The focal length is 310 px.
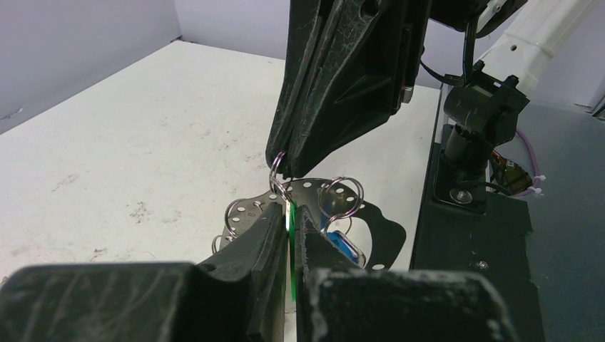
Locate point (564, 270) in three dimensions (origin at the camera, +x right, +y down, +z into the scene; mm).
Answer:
(311, 113, 359)

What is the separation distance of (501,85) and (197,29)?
2.639 ft

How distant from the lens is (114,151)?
1.665 ft

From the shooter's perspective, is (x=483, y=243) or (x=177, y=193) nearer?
(x=483, y=243)

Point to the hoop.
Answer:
[322,200]

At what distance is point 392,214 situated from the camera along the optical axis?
42.1cm

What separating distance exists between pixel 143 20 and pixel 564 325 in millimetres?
988

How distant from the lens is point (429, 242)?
38.5cm

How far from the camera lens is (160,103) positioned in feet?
2.023

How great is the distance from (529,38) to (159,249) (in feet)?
1.645

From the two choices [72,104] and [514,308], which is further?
[72,104]

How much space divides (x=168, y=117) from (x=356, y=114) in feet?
1.652

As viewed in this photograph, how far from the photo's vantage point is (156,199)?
433 mm

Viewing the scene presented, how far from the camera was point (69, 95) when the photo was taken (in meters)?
0.647

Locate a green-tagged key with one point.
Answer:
[292, 246]

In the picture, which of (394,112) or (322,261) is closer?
(322,261)

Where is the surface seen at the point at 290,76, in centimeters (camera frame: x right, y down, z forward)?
(-0.5, -4.7, 14.6)

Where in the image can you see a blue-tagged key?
[345, 247]

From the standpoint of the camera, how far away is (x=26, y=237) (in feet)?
1.263

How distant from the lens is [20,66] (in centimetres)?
57.4
